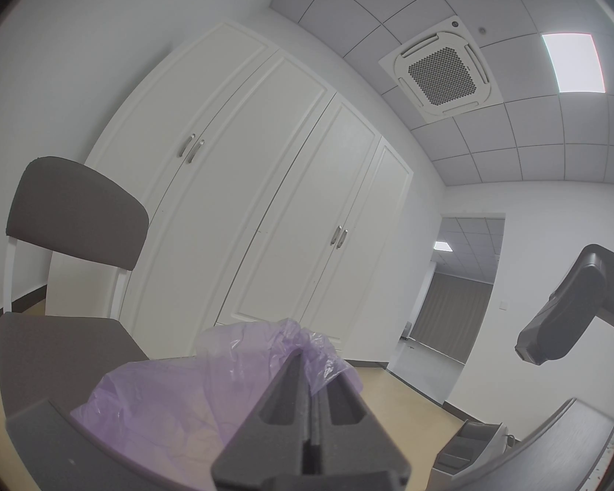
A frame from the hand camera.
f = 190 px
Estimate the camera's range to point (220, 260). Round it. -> approx. 74 cm
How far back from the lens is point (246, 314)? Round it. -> approx. 81 cm
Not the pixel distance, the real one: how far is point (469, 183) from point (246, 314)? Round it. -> approx. 329 cm
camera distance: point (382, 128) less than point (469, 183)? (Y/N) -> Y
